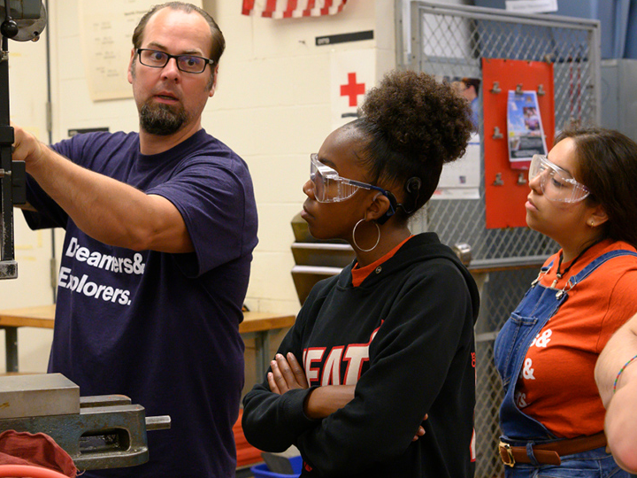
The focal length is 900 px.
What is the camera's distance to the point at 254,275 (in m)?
4.27

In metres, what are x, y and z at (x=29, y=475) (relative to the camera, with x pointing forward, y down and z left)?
(1.06, 0.28, 0.34)

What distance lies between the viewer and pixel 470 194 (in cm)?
367

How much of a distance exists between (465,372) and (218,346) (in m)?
0.55

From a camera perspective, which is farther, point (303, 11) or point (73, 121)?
point (73, 121)

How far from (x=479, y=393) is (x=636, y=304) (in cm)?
206

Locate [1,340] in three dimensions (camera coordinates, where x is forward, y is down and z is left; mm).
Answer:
(4968, 564, 1766)

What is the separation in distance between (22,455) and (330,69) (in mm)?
2956

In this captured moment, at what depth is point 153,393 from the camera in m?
1.83

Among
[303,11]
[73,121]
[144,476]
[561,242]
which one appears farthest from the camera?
[73,121]

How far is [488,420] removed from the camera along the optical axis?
4060 mm

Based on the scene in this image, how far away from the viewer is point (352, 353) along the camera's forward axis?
1.59m

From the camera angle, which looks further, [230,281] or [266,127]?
[266,127]

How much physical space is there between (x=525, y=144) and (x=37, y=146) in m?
2.67

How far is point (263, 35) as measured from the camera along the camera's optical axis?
13.6 ft

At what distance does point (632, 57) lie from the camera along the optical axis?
181 inches

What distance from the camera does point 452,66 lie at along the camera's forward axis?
3687mm

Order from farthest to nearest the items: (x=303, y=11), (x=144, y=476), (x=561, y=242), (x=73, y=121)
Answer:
(x=73, y=121)
(x=303, y=11)
(x=561, y=242)
(x=144, y=476)

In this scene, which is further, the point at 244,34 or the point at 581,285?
the point at 244,34

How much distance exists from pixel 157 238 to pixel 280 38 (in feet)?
8.27

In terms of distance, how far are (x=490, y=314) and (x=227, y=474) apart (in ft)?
7.90

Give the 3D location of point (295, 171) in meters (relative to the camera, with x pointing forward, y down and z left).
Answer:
(4.07, -0.31, 0.10)

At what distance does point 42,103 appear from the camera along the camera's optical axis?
4.99m
